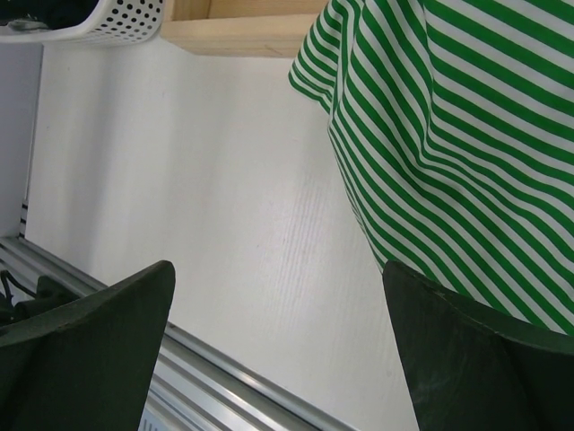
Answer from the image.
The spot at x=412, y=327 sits 0.117m from the camera.
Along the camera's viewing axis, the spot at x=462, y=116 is 0.177m out.
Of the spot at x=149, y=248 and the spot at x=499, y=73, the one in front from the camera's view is the spot at x=499, y=73.
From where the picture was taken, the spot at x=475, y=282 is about 0.215m away.
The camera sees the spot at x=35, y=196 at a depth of 0.638m.
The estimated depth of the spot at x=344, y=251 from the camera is 0.306m.
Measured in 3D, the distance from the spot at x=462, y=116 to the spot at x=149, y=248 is 0.395m.
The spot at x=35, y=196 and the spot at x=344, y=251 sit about 0.614m from each other.
